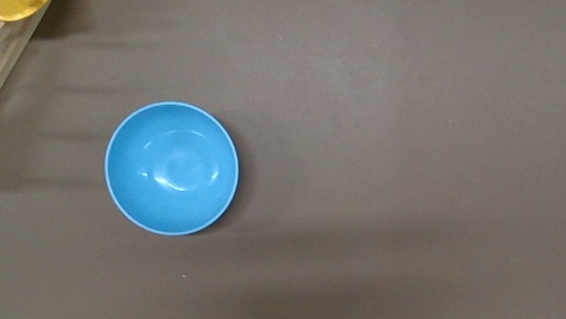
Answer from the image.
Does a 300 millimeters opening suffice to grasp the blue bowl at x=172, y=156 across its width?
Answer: yep
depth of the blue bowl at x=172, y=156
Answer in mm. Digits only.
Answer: 518
